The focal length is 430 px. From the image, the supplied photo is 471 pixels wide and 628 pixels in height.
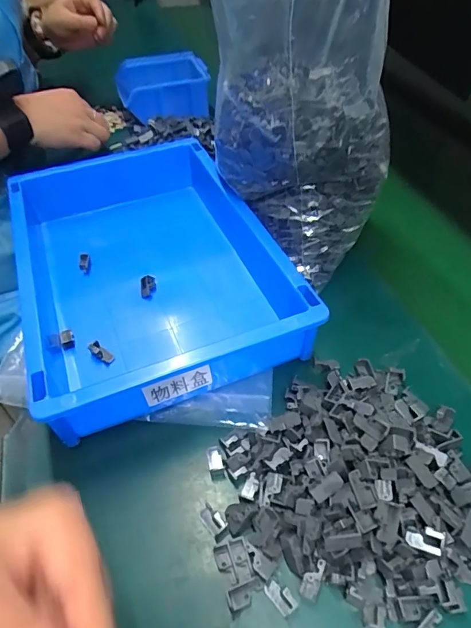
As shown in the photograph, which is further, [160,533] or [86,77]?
[86,77]

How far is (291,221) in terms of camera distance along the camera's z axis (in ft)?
1.289

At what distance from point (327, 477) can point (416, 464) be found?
2.28 inches

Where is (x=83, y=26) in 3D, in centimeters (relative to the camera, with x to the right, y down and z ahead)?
(-22.3, -42.1, 63.2)

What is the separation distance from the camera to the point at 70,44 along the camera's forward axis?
0.696 m

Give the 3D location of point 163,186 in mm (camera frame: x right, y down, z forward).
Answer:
(-86, -151, 509)

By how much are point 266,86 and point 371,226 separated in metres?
0.190

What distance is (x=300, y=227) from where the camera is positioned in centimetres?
39.2

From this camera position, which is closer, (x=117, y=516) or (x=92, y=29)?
(x=117, y=516)

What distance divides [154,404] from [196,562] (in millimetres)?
107

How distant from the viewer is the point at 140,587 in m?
0.260

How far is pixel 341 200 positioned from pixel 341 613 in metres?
0.311

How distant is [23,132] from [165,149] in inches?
7.37

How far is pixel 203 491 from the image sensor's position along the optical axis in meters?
0.296

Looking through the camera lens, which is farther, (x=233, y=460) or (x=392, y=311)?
(x=392, y=311)

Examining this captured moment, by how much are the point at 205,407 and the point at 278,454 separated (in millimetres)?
68

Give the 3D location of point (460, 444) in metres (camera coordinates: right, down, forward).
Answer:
(0.159, 0.092, 0.305)

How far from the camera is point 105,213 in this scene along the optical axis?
49.5 centimetres

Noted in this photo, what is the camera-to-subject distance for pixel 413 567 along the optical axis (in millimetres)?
253

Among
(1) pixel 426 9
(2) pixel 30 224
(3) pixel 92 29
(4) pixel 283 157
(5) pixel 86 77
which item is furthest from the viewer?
(5) pixel 86 77

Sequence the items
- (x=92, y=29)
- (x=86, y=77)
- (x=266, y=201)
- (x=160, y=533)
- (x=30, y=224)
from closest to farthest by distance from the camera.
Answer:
(x=160, y=533) → (x=266, y=201) → (x=30, y=224) → (x=92, y=29) → (x=86, y=77)

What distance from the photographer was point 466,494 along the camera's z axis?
27.5 centimetres

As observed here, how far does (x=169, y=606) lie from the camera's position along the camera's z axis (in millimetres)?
253
